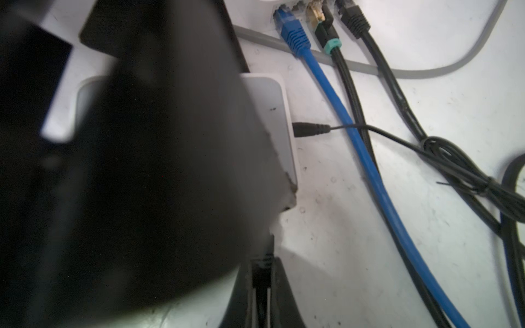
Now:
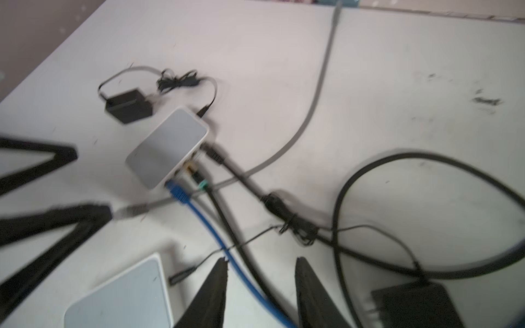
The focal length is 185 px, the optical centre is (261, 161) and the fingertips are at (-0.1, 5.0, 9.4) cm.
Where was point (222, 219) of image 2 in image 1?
[349, 104]
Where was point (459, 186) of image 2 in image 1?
out of view
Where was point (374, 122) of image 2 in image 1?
out of view
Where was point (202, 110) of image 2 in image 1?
out of view
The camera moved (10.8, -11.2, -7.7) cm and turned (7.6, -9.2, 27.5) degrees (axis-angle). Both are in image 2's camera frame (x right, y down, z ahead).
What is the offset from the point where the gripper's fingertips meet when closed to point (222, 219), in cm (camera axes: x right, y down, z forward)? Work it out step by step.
Match in image 1: (349, 104)
Lens distortion: small
Corrected for the turn = (349, 104) rotated by (-7.6, 9.2, -27.5) degrees = (349, 84)
Parallax in y = 84 - 219 = -135 px
Pixels from centre = 84 - 161 = -77 px
Depth = (focal length · move down - pixels from centre · move ahead) / parallax = (185 · (-11.2) - (-77) · (-7.7)) / (-135) = (-2072 - 592.9) / (-135) = -2664.9 / (-135) = 19.7 cm
Right of the camera ≈ -4.2 cm
Down from the camera ≈ 5.9 cm
Offset = (right, down, depth) - fingertips = (-4.2, 5.9, 19.7) - (-0.1, 5.0, 9.4) = (-4.1, 0.9, 10.3) cm
Is that point where the fingertips would close? no
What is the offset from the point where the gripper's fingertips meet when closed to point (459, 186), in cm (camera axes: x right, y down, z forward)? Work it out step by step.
Match in image 1: out of view, so can't triangulate
Depth ≈ 19.0 cm
Right of the camera ≈ 20.4 cm
Down from the camera ≈ 2.4 cm
Offset = (right, down, depth) - fingertips = (20.4, 2.4, 19.0) - (-0.1, 5.0, 9.4) = (20.5, -2.6, 9.6) cm
Is that point where the fingertips would close? no
